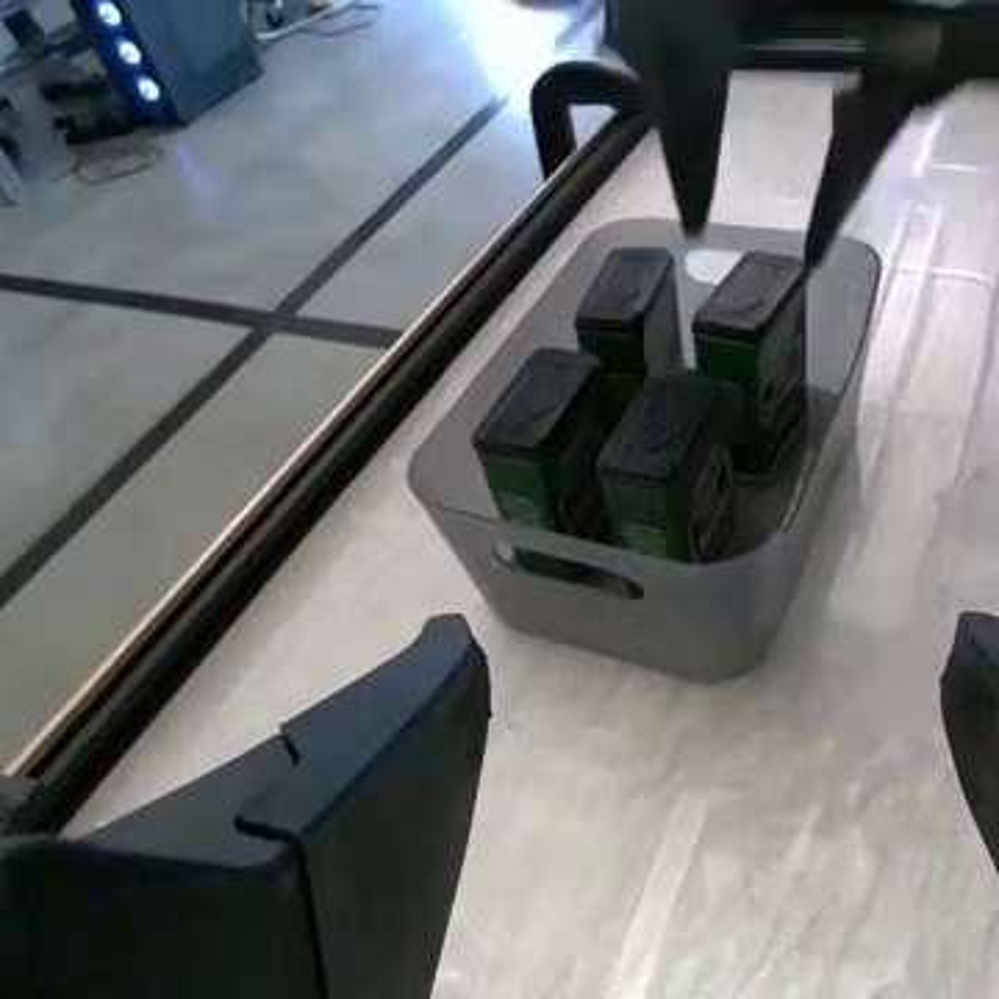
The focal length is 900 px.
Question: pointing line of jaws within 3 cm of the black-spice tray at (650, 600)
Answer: No.

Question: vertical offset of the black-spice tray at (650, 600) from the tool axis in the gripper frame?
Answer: Down: 8.2 cm.

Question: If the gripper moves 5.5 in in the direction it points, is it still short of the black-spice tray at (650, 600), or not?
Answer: Yes.

